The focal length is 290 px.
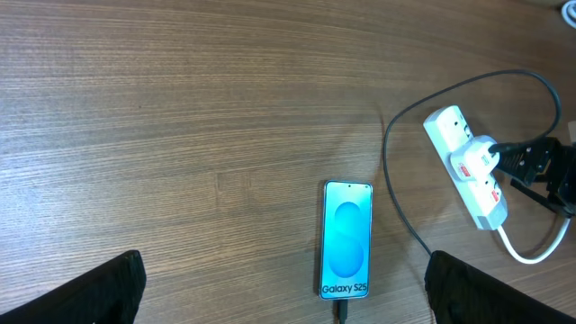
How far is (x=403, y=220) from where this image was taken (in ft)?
1.356

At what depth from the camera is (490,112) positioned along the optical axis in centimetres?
50.0

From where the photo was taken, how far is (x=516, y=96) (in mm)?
527

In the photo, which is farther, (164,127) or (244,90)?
(244,90)

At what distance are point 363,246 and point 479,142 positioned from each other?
22.1 centimetres

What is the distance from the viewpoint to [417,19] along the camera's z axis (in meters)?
0.453

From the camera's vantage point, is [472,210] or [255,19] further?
[472,210]

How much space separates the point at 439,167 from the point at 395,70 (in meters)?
0.163

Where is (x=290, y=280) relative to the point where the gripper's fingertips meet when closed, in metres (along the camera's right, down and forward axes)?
(0.003, 0.106, 0.251)

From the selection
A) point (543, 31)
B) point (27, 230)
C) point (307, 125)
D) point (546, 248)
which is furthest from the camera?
point (543, 31)

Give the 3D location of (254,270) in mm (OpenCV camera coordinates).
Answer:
(-39, 122, 332)

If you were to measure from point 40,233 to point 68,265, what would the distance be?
0.039 meters

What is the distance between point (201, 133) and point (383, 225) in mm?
268

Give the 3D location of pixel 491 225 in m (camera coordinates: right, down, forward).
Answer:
(0.313, 0.096, 0.446)

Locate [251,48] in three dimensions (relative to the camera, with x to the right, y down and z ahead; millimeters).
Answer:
(-45, -138, 351)

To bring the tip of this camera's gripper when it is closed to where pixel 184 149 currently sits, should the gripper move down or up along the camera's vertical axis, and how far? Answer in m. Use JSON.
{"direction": "up", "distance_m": 0.048}

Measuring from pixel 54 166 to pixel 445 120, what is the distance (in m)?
0.479

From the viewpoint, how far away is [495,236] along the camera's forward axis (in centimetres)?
48.0

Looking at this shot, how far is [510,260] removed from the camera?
19.27 inches

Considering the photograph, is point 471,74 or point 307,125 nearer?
point 307,125

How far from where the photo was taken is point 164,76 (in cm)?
31.3

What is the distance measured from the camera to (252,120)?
344 millimetres

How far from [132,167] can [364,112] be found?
0.962 feet

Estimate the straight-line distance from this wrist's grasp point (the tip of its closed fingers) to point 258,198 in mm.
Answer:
247

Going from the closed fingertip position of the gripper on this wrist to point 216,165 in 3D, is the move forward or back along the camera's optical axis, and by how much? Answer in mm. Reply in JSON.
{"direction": "forward", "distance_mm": 230}

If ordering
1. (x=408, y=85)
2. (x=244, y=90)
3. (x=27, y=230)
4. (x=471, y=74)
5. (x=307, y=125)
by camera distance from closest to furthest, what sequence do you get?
(x=27, y=230) → (x=244, y=90) → (x=307, y=125) → (x=408, y=85) → (x=471, y=74)

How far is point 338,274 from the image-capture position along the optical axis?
358mm
